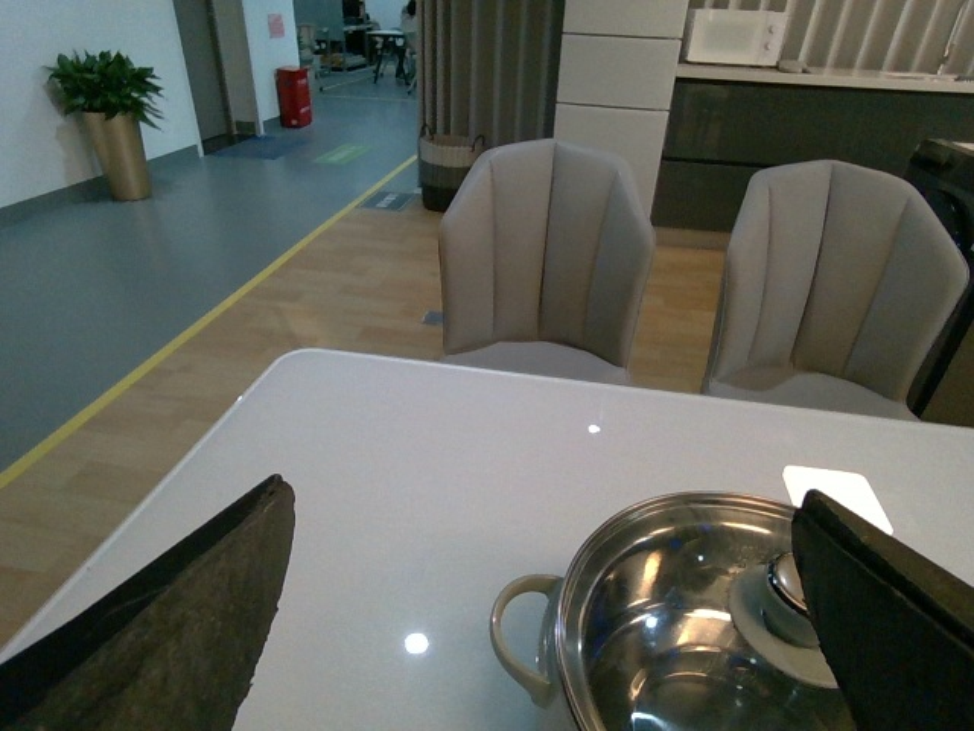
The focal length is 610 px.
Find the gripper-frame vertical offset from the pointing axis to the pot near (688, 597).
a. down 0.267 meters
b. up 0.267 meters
a.
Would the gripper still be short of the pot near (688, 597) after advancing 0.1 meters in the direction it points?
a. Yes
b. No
a.
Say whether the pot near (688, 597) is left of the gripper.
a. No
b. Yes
a.
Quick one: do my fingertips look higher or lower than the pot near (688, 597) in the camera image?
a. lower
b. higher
b.
